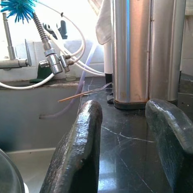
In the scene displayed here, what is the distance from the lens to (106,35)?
1.217 ft

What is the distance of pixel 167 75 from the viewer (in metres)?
0.259

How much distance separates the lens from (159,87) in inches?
10.43

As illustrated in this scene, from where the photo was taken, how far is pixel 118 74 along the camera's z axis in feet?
0.885

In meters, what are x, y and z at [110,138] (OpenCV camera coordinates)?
(0.017, 0.052, 0.198)

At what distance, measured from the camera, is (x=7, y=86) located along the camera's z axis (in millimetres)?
491

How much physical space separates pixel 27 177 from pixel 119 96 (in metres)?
0.339

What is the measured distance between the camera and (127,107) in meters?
0.278

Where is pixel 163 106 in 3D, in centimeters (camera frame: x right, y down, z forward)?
(3.5, 0.5, 8.0)

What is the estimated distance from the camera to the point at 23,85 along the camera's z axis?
0.506 meters

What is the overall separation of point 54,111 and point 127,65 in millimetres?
336

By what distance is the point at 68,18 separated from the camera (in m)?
0.410

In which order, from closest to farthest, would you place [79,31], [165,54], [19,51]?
1. [165,54]
2. [79,31]
3. [19,51]

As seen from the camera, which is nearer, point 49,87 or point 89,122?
point 89,122

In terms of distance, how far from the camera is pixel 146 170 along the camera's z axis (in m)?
0.141

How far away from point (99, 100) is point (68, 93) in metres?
0.199

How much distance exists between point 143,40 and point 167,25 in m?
0.042

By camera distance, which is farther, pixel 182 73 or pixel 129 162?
pixel 182 73

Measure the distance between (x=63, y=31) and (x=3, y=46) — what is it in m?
0.192

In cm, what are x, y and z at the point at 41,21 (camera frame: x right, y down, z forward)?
(-11.9, -16.0, 34.6)

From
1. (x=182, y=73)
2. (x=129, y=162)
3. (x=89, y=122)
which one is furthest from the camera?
(x=182, y=73)

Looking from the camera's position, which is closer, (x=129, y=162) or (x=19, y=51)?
(x=129, y=162)

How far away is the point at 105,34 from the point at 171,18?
16.8 centimetres
